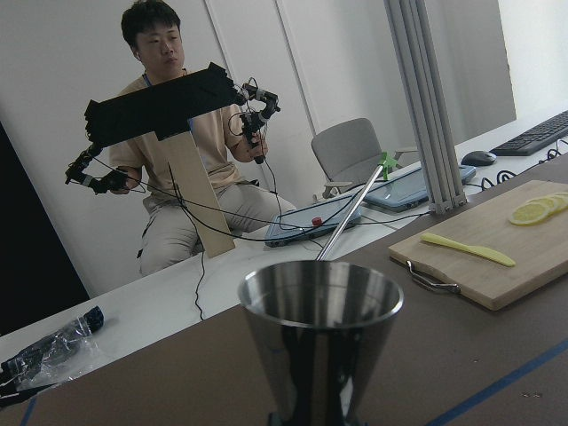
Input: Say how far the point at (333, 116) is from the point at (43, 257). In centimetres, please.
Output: My estimate is 194.3 cm.
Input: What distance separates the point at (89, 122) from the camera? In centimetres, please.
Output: 115.1 cm from the camera.
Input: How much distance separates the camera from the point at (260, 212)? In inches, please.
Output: The depth is 61.7 in.
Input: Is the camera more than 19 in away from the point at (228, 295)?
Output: Yes
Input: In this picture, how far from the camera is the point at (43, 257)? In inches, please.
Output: 88.1 in, roughly.
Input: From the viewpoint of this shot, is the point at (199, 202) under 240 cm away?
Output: Yes
